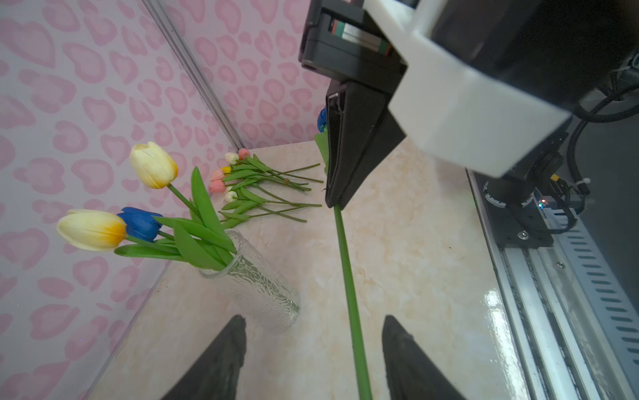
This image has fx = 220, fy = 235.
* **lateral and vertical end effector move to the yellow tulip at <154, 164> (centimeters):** 15.5 to the left, then 1.7 up
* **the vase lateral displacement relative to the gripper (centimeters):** 7.8 to the left
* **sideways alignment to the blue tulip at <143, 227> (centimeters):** 17.6 to the left
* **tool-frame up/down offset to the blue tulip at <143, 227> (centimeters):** 4.4 down
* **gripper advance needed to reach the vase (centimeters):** 15.9
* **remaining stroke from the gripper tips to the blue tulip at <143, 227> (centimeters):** 14.2
